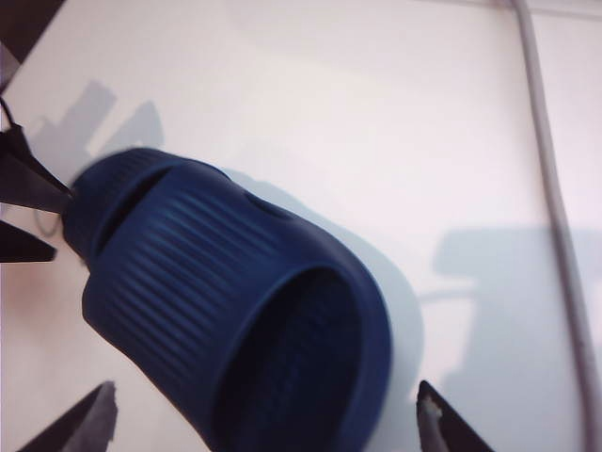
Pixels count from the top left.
> So is the surface at column 351, row 144 further from the camera than 40 cm, would you say?
no
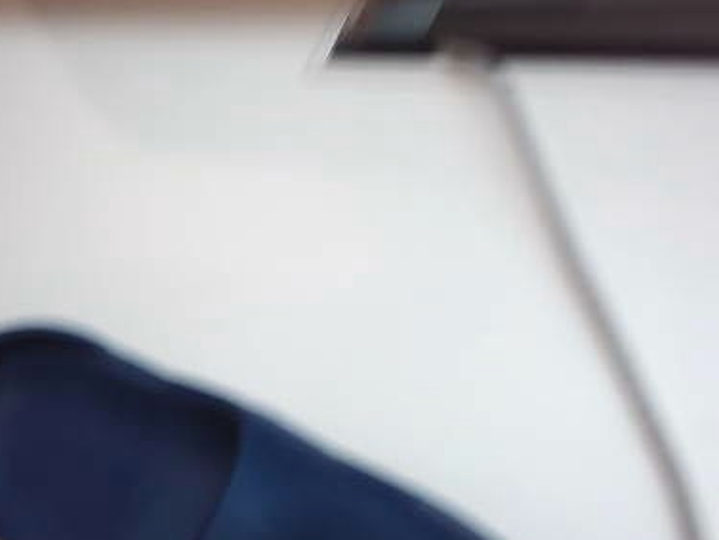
> So is the surface at column 376, row 270 further from the camera than 100 cm, would you say?
no
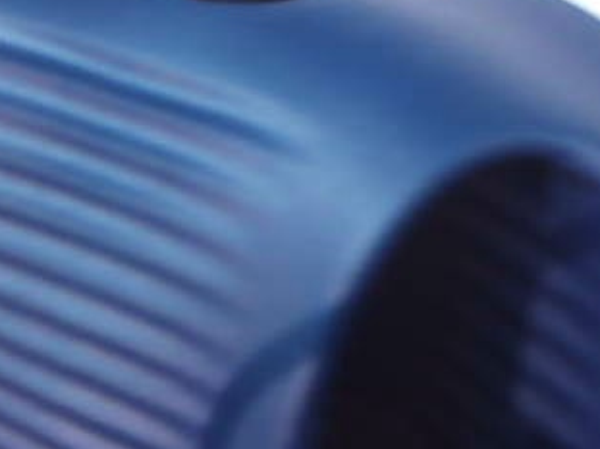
> So is the surface at column 186, row 257 further from the camera than 7.8 cm, would you say?
yes
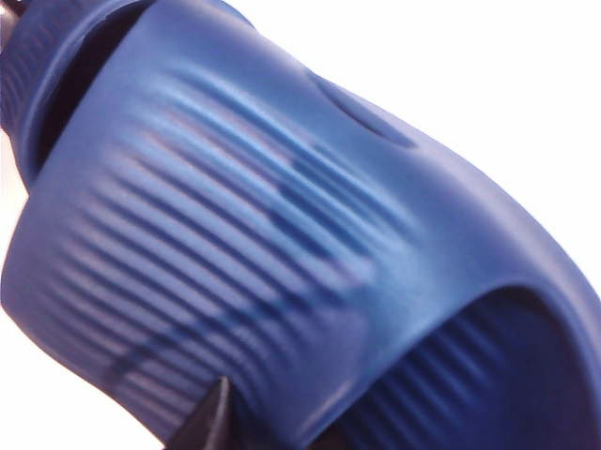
> So is the surface at column 205, row 409 further from the camera than 6.6 cm, would you say?
yes
